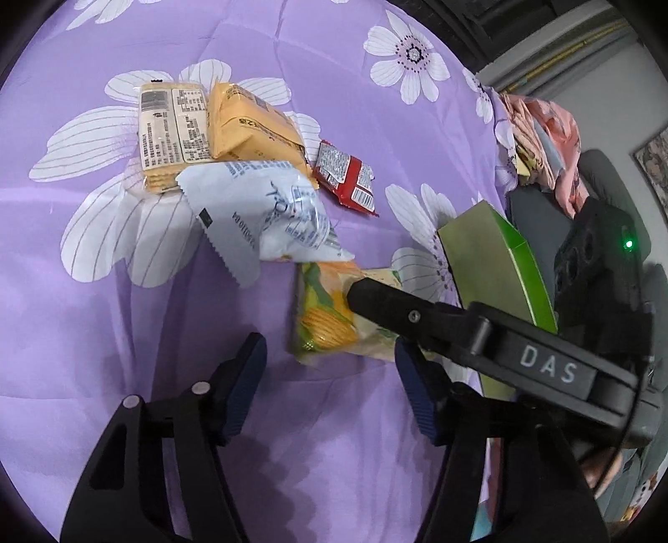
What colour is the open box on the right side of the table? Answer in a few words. Green
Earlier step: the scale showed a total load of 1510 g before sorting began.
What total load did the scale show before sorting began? The scale showed a total load of 1510 g.
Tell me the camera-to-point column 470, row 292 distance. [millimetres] Approx. 242mm
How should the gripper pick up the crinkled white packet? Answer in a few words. Gently, without crushing or tearing it
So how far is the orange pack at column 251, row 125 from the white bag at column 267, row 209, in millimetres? Approx. 58mm
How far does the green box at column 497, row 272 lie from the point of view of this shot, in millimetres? Approx. 217mm
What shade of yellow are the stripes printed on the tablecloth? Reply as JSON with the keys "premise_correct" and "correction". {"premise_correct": false, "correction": "The tablecloth has no yellow stripes; it is printed with white flowers."}
